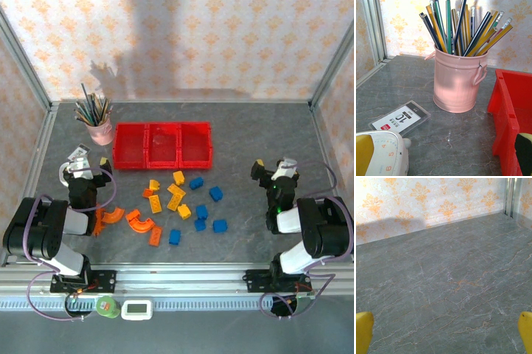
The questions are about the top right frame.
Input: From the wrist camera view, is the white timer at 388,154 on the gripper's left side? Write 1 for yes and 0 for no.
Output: 1
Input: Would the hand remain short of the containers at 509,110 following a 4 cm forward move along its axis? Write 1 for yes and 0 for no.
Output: 1
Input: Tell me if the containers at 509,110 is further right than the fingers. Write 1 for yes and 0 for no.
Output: 1
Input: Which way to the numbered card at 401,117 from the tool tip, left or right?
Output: Pretty sure it's left.
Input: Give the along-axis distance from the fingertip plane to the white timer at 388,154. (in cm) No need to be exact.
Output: 4 cm.
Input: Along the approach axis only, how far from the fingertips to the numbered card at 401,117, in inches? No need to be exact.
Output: I'd say 5 in.
